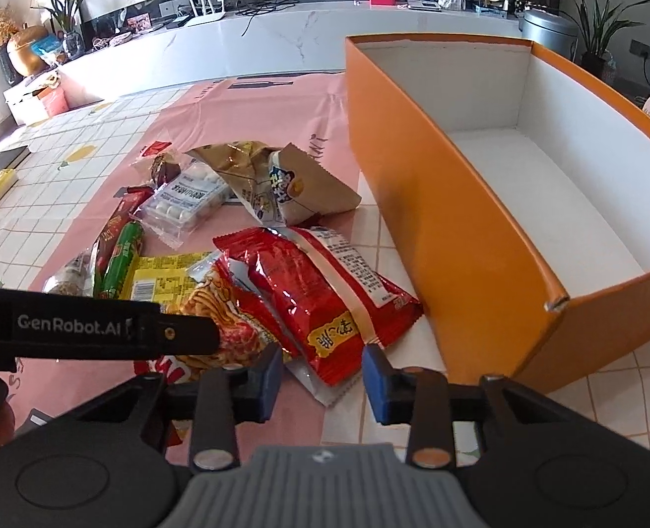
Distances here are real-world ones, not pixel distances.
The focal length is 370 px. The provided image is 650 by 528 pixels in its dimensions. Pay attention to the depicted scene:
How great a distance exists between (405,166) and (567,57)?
1.533m

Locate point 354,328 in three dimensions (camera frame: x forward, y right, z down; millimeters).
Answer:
(204, 16, 35)

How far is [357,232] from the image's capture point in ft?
0.932

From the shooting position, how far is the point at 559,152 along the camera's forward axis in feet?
1.054

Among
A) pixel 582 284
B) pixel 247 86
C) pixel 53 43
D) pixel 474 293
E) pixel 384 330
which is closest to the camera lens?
pixel 474 293

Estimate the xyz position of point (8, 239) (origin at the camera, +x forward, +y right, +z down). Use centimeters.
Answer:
(32.8, -38.2, -3.0)

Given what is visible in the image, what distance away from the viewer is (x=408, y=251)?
9.64 inches

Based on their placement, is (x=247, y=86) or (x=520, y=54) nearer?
(x=520, y=54)

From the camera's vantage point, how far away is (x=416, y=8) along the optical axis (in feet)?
4.312

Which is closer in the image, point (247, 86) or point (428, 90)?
point (428, 90)

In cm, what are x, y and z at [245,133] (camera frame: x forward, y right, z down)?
(40.2, -9.1, -14.9)

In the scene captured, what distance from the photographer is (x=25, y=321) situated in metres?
0.081

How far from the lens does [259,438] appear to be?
18.4 cm

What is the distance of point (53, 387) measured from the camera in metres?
0.204

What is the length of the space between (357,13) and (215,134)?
1.344 m

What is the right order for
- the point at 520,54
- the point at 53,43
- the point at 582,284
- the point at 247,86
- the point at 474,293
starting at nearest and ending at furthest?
the point at 474,293
the point at 582,284
the point at 520,54
the point at 247,86
the point at 53,43

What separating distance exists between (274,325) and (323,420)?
0.059m

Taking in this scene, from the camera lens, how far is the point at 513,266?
120 millimetres

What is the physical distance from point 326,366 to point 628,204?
0.946 feet

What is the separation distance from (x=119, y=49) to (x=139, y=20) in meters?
0.278

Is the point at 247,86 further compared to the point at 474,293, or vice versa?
the point at 247,86

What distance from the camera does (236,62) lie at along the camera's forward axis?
5.100 ft

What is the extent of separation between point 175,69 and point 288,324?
1.870m
